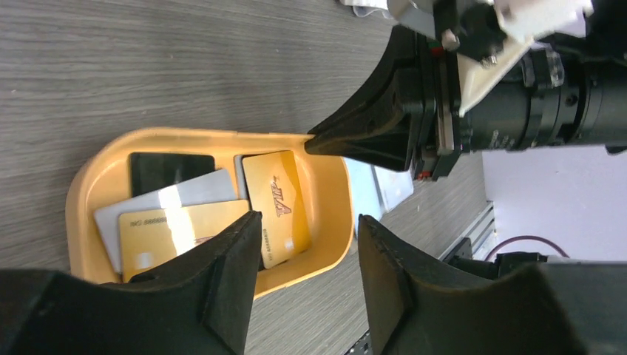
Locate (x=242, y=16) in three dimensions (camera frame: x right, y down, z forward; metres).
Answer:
(-0.055, -0.127, 0.248)

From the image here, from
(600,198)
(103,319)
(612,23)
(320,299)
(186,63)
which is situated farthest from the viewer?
(600,198)

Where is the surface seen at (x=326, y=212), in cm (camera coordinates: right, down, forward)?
(1.1, 2.8, 27.7)

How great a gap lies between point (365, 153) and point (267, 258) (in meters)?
0.110

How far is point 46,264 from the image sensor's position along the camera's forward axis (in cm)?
15.7

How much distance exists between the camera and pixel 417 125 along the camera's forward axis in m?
0.163

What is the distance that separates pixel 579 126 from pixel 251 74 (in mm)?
213

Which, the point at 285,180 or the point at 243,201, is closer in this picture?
the point at 243,201

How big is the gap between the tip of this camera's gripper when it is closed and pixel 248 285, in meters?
0.041

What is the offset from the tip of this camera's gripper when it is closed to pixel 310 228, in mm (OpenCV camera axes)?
(0, 25, 130)

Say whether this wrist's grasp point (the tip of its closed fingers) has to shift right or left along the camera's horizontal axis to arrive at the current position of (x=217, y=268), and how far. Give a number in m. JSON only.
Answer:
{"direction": "left", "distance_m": 0.024}

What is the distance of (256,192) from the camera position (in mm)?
241

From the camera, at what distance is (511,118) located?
165mm

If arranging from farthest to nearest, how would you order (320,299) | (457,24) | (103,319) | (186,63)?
(320,299)
(186,63)
(457,24)
(103,319)

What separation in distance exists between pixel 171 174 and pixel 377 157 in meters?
0.143

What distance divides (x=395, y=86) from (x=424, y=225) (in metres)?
0.367

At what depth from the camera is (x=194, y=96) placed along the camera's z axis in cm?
21.7

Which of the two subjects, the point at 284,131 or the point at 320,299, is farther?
the point at 320,299

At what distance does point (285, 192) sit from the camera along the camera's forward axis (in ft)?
0.856

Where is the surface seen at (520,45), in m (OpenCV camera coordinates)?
(0.072, -0.047, 0.110)

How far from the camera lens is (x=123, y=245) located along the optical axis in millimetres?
176

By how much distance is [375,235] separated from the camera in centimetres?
11.1

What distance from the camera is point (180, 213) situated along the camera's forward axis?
0.657 ft

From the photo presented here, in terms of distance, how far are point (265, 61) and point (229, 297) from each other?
213mm

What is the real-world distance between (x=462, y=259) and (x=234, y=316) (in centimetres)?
51.7

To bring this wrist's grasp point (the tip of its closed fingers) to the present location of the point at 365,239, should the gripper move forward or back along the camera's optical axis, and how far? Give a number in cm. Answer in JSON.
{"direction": "back", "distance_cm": 2.3}

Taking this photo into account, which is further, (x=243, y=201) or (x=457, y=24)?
(x=243, y=201)
